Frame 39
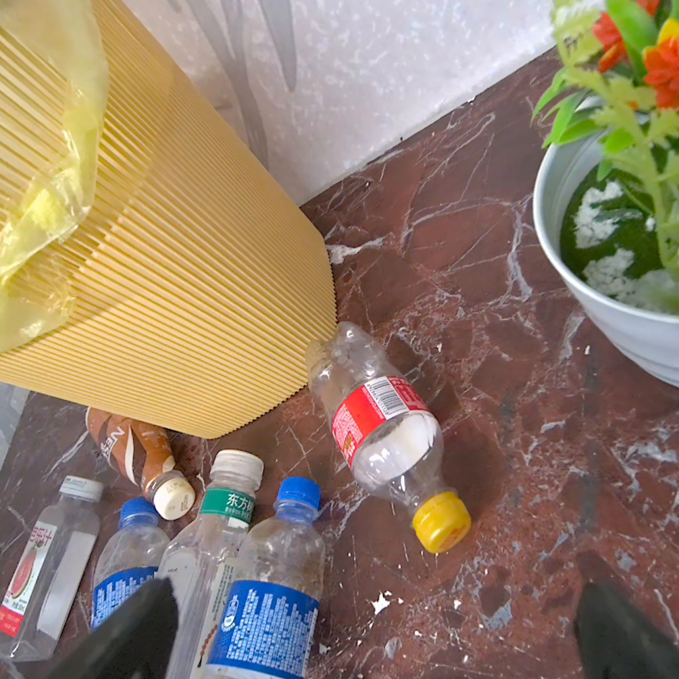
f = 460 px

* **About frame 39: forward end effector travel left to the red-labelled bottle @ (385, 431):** 15.6 centimeters
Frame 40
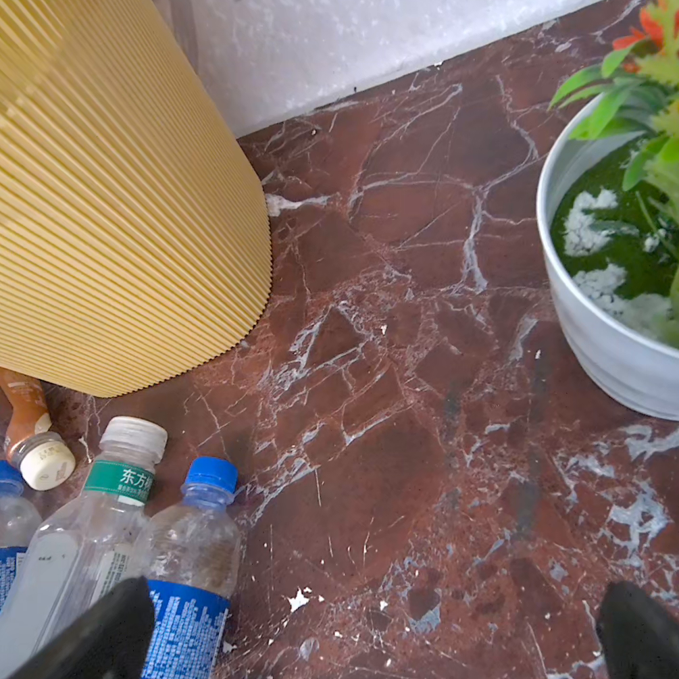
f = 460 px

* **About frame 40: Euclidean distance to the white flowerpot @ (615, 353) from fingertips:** 12.5 centimeters
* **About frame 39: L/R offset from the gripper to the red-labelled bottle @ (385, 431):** 1.2 centimeters to the right
